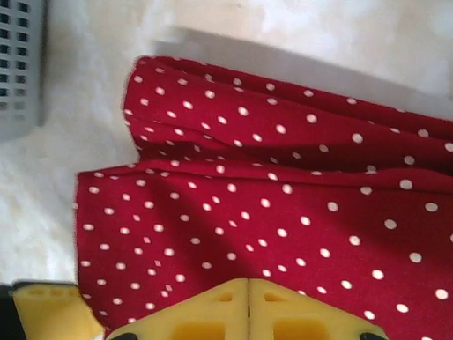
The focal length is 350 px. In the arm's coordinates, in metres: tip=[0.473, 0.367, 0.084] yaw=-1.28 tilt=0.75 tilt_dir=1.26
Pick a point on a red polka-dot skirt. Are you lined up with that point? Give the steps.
Red polka-dot skirt: pixel (384, 212)
Going straight down, the gripper lands at: (320, 255)
Offset right in the picture ≈ 0.022 m
Offset up in the picture ≈ 0.017 m
Picture right, in the arm's axes = (cos(yaw), sin(yaw)) = (cos(-1.28), sin(-1.28)) = (0.287, -0.958)
Picture up, in the arm's axes = (-sin(yaw), cos(yaw)) = (0.958, 0.287)
Move = offset right · picture right + offset up · picture up = 0.022 · (0.287, -0.958) + 0.017 · (0.958, 0.287) = (0.023, -0.016) m
New position = tip + move = (0.473, 0.367) + (0.023, -0.016) = (0.496, 0.351) m
Length of the move = √(0.023² + (-0.016)²) = 0.028 m
Lined up (within 0.02 m)? 0.028 ≥ 0.02, so no
